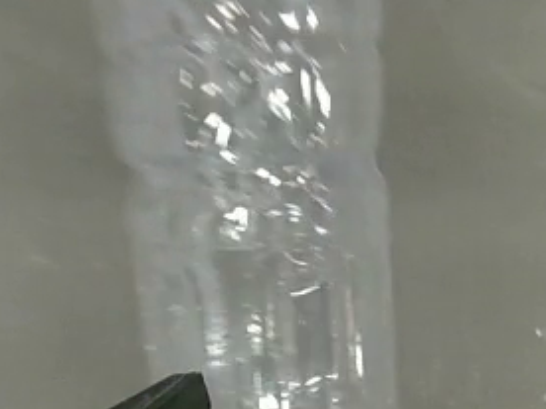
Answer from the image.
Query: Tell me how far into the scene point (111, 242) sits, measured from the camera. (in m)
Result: Estimated at 0.243 metres.
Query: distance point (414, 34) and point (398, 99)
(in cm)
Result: roughly 1.8 centimetres
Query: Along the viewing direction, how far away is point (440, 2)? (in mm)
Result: Its depth is about 213 millimetres.
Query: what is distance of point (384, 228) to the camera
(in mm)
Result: About 226 millimetres from the camera.
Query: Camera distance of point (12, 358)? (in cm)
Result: 25.6 centimetres from the camera.
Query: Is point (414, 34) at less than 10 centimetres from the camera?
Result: No
